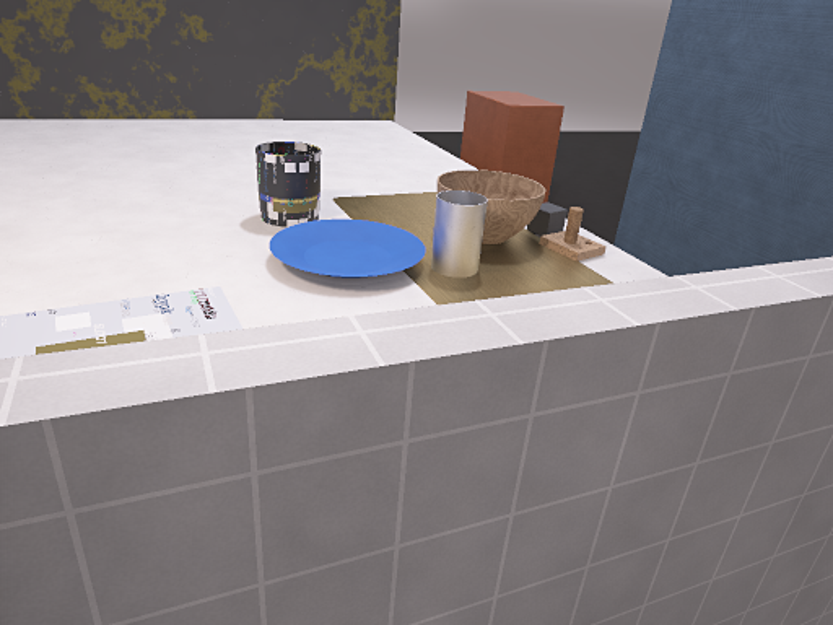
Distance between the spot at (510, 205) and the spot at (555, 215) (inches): 5.1 in
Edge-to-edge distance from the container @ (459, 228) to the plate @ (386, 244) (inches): 0.3 in
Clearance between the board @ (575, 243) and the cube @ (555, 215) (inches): 0.5 in
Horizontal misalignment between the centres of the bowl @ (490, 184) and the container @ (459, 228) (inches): 5.2 in
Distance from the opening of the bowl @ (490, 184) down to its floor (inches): 2.8 in
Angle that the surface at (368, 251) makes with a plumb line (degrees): 89 degrees
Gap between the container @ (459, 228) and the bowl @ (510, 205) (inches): 1.1 in
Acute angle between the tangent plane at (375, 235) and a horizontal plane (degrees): 21 degrees
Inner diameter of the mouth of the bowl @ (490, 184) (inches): 5.6 in
